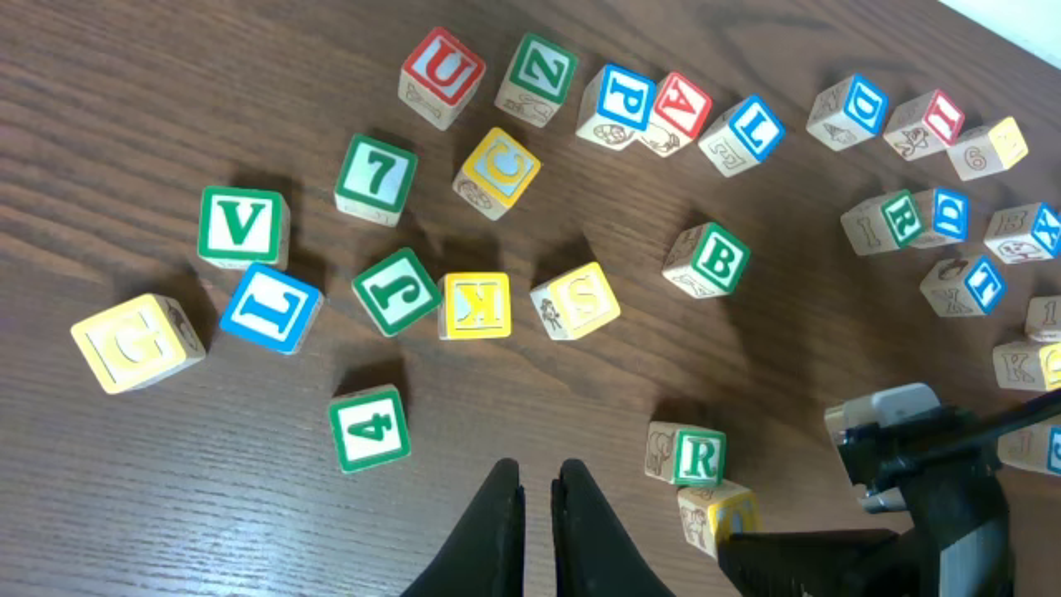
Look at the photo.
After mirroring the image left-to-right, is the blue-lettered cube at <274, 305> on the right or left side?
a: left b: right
b: right
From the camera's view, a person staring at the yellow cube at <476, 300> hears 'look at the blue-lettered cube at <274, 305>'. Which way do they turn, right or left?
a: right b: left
b: left
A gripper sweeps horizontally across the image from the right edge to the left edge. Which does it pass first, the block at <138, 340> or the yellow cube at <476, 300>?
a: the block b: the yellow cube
b: the yellow cube
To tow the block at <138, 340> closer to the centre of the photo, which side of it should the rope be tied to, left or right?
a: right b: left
a: right
